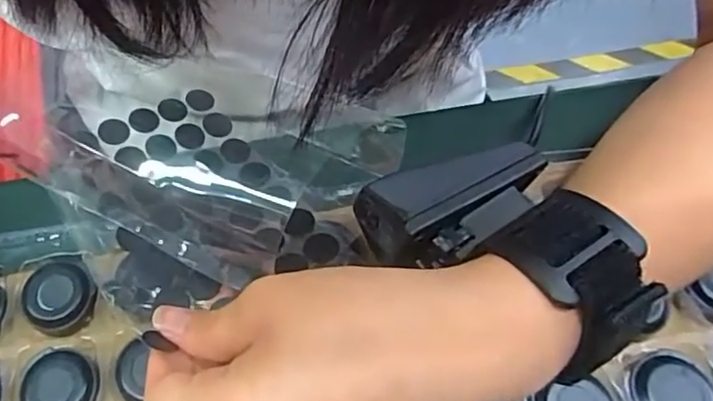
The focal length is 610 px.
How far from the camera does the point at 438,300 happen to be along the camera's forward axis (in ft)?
0.622

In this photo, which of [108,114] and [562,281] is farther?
[108,114]

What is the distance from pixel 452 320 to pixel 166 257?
0.112 metres

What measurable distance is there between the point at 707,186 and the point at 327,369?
13.9 centimetres

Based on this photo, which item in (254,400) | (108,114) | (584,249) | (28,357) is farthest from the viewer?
(108,114)

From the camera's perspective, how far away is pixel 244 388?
17.3 centimetres

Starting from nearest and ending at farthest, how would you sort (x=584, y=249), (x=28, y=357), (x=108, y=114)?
1. (x=584, y=249)
2. (x=28, y=357)
3. (x=108, y=114)

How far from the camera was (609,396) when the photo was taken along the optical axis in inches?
9.65

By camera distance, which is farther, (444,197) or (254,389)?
(444,197)

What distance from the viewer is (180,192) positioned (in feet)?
0.826

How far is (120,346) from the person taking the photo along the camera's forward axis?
0.231 m

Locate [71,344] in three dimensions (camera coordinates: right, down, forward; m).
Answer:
(-0.113, 0.058, 0.232)

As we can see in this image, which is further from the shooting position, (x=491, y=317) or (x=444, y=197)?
(x=444, y=197)

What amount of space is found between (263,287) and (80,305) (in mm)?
94

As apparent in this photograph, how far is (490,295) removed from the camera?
191 mm

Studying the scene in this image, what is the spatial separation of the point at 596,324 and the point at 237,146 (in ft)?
0.514

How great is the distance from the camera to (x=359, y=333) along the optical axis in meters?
0.179

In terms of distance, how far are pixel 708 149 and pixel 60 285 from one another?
0.241 metres

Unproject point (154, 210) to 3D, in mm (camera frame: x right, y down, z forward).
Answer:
(-84, 4, 243)

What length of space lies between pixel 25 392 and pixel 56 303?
35 mm

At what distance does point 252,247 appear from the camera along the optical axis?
0.802 feet

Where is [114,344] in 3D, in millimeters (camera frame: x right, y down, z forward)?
(-95, 56, 230)

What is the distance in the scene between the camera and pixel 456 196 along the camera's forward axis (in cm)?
22.8
